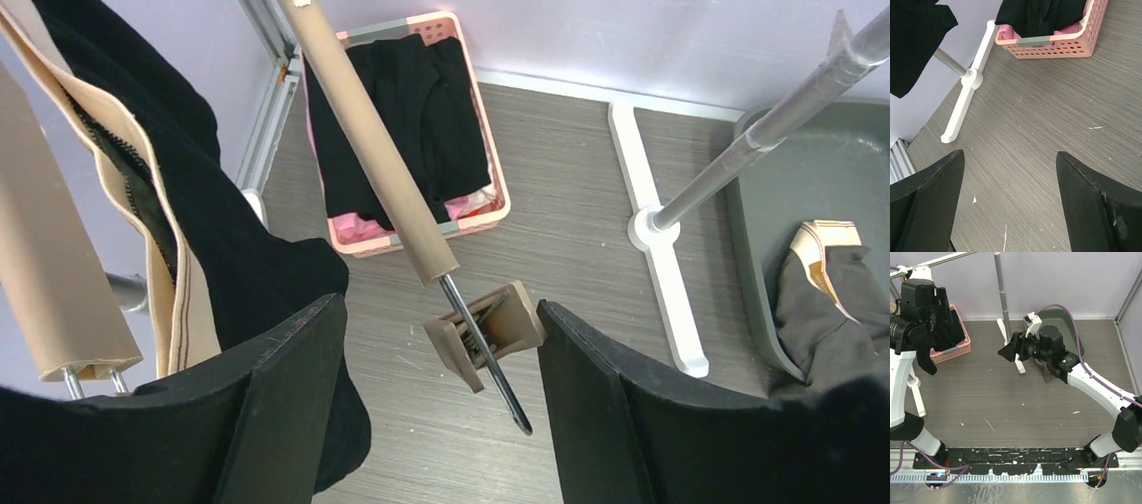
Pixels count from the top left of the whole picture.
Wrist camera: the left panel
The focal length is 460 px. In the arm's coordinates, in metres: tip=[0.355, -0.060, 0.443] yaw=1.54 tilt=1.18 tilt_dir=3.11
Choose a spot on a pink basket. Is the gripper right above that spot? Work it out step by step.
Pink basket: at (495, 214)
Spot straight below the gripper: (441, 374)
Error right in the image: about 0.062 m
Error up in the image: about 0.174 m
Image right, in the arm's axes = (cos(yaw), sin(yaw)) = (cos(1.54), sin(1.54)) = (0.031, 1.000)
Image up, in the arm's axes = (-sin(yaw), cos(yaw)) = (-1.000, 0.031)
Move = error right * image right + error up * image up = 0.062 * (0.031, 1.000) + 0.174 * (-1.000, 0.031) = (-0.172, 0.067) m
Target = tip + move = (0.355, -0.060) + (-0.172, 0.067) = (0.183, 0.007) m
Distance to move = sqrt((-0.172)^2 + 0.067^2) = 0.185 m
Lined up (within 0.02 m)? 0.185 >= 0.02, so no
